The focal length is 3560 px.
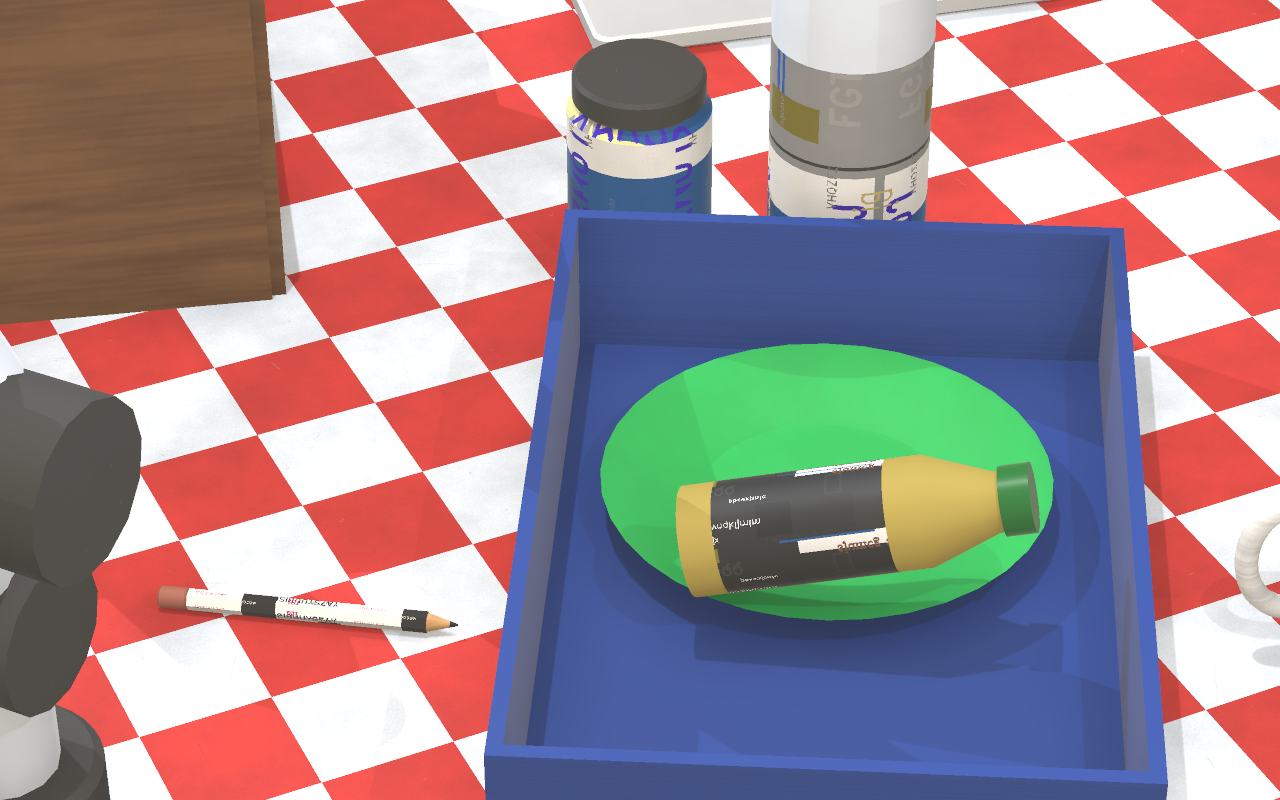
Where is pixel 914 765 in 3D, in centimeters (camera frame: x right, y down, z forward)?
(10.5, 13.9, 135.7)

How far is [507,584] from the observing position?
1.56m

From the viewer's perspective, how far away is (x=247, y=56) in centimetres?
165.7

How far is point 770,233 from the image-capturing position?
5.445 feet

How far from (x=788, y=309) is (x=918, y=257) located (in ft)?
0.22

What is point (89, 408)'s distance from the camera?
1.11m

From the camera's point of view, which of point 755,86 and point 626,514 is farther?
point 755,86

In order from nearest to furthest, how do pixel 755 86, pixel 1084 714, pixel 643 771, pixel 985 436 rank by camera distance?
pixel 643 771 → pixel 1084 714 → pixel 985 436 → pixel 755 86

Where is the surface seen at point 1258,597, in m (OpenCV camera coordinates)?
(0.261, 0.083, 1.502)

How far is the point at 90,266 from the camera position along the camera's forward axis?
1.71 meters

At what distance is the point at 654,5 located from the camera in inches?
76.53

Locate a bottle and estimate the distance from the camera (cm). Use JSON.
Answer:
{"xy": [845, 521], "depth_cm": 147.6}

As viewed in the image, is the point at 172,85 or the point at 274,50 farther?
the point at 274,50

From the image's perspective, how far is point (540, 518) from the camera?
1.51m

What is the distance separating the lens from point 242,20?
164.6 cm

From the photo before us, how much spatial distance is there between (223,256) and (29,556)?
621 millimetres

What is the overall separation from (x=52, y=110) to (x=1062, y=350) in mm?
487

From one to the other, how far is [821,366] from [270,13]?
0.46 meters
